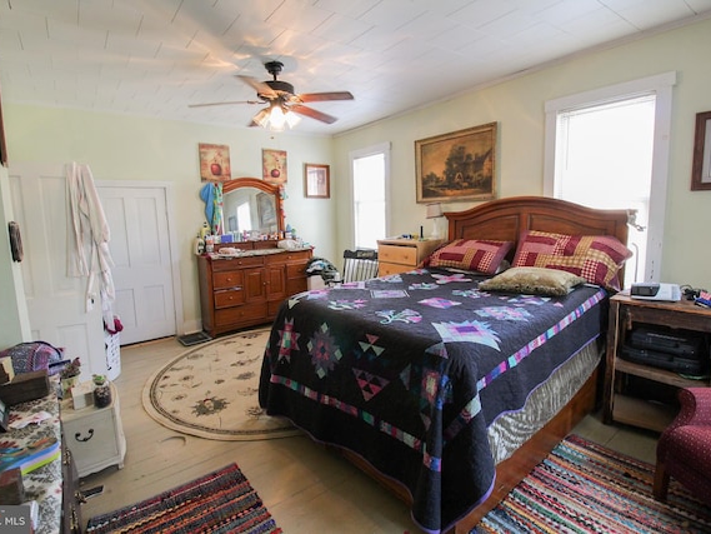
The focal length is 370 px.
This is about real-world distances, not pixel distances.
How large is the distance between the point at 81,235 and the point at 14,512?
8.39 ft

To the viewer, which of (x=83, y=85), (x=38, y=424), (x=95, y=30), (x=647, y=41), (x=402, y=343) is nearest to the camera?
(x=38, y=424)

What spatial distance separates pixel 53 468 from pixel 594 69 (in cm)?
389

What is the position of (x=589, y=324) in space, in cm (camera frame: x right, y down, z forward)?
(145, 36, 238)

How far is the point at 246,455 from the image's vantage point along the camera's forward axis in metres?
2.21

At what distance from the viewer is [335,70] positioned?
3.08 metres

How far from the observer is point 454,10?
2236mm

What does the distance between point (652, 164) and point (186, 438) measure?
12.1 feet

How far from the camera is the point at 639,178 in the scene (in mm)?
2829

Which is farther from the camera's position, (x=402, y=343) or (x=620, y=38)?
(x=620, y=38)

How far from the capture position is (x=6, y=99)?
3.34 m

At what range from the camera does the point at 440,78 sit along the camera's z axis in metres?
3.38

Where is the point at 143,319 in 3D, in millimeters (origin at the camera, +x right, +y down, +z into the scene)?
(-2475, 612, 4268)

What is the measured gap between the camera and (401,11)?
7.29ft

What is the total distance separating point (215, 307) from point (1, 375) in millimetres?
2993

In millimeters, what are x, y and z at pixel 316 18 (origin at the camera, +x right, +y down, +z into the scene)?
(-236, -1493, 2240)

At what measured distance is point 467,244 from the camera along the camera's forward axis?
350cm

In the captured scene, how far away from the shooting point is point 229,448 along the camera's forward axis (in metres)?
2.28

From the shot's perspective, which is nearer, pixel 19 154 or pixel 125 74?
pixel 125 74

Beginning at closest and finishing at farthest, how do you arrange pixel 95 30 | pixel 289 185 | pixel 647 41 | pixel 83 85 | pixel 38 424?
pixel 38 424, pixel 95 30, pixel 647 41, pixel 83 85, pixel 289 185

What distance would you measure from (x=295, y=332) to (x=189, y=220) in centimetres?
297

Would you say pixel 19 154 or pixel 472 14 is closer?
pixel 472 14

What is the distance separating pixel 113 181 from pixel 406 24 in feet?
11.2
